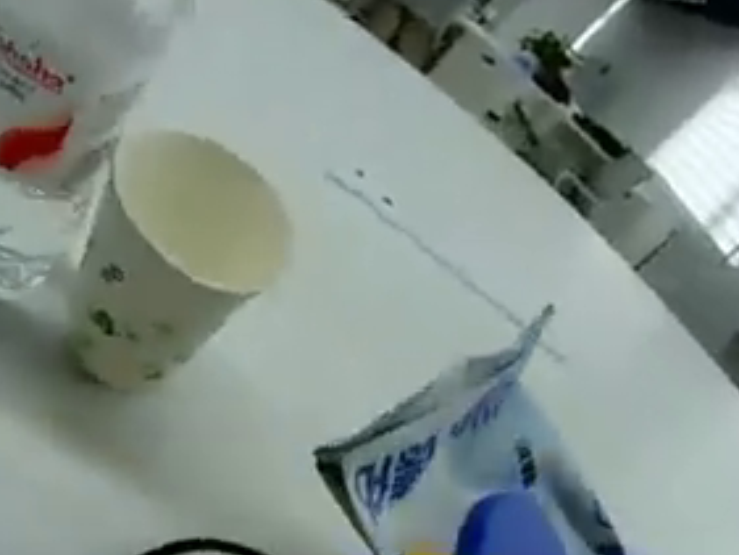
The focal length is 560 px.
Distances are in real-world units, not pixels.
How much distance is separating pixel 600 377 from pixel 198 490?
0.470 m

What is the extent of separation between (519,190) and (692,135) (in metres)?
3.966

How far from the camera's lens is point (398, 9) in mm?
2610

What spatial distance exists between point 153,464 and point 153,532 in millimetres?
27

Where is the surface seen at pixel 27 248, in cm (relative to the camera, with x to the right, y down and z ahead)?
(-12.1, -1.2, 17.0)

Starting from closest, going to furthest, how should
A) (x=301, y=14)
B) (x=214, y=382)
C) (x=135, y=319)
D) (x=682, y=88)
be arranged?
1. (x=135, y=319)
2. (x=214, y=382)
3. (x=301, y=14)
4. (x=682, y=88)

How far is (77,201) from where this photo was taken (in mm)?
170

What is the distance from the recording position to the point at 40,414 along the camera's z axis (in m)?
0.169

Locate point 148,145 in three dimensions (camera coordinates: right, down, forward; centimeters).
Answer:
(-7.5, -4.5, 17.4)

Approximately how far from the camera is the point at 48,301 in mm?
201

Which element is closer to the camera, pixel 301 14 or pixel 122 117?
pixel 122 117

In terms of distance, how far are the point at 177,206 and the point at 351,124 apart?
0.402m

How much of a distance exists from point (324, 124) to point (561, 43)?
3.512m

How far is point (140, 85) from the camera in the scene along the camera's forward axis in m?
0.155

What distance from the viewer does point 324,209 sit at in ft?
1.303

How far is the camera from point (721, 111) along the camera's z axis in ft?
12.108

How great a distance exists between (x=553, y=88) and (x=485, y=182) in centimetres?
306.2

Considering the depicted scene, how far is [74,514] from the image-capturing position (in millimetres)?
154

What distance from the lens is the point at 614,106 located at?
5.003m

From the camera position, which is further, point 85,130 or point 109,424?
point 109,424

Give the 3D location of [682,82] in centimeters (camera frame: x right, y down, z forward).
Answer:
(282.6, -182.9, 429.0)

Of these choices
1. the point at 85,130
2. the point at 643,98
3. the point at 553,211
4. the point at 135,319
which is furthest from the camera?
the point at 643,98

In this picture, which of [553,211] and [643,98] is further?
[643,98]
